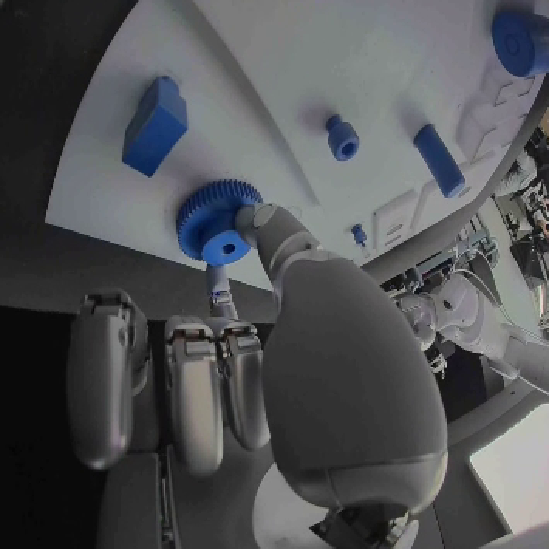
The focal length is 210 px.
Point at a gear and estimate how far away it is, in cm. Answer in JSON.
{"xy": [223, 225], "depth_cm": 11.7}
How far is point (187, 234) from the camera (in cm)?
11.8
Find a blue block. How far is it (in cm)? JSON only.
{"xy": [155, 126], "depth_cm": 4.7}
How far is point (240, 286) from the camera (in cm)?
25.9
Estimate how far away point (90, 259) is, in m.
0.115
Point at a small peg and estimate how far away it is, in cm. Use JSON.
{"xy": [344, 136], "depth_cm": 7.6}
